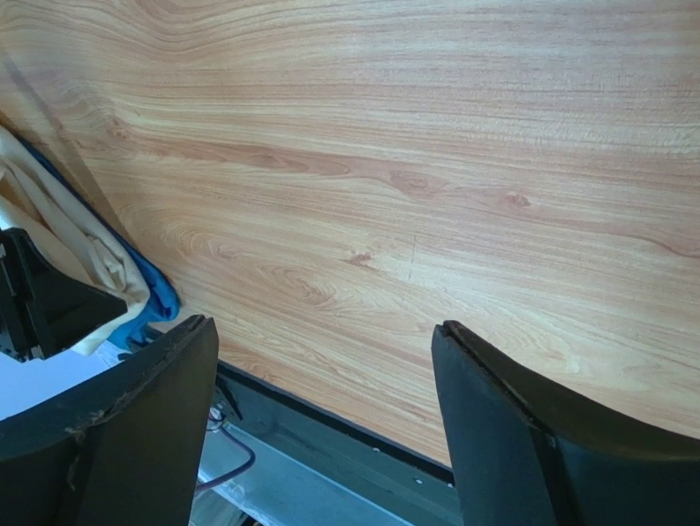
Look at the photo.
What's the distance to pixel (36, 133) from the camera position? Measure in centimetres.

47.1

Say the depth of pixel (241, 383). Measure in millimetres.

592

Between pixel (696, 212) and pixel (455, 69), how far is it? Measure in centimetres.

9.3

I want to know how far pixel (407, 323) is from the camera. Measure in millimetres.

332

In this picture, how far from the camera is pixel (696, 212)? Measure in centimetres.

18.8

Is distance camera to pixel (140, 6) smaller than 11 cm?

nope

